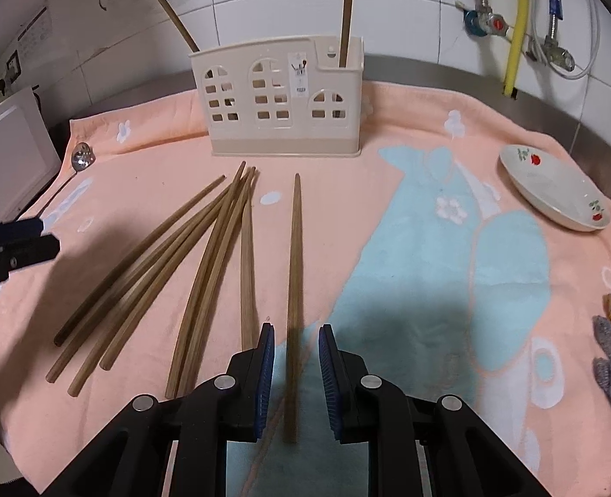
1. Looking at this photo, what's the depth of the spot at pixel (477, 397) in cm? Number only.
11
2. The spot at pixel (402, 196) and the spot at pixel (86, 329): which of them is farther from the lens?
spot at pixel (402, 196)
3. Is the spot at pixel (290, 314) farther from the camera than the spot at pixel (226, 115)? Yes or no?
No.
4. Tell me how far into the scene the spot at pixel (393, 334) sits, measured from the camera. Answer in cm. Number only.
15
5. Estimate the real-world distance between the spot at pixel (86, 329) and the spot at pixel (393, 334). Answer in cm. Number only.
22
